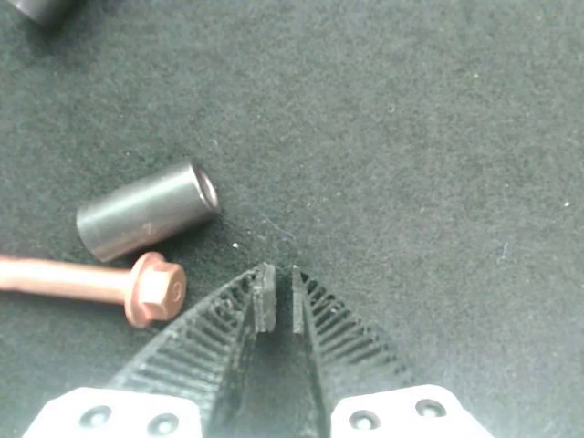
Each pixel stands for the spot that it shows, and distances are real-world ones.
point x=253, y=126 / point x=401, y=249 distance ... 2.5 inches.
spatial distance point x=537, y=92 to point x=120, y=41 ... 5.4 inches.
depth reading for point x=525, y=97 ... 5.3 inches.
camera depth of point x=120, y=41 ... 5.5 inches.
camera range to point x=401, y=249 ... 5.4 inches.
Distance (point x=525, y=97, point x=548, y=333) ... 3.1 inches.
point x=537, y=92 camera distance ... 5.3 inches.
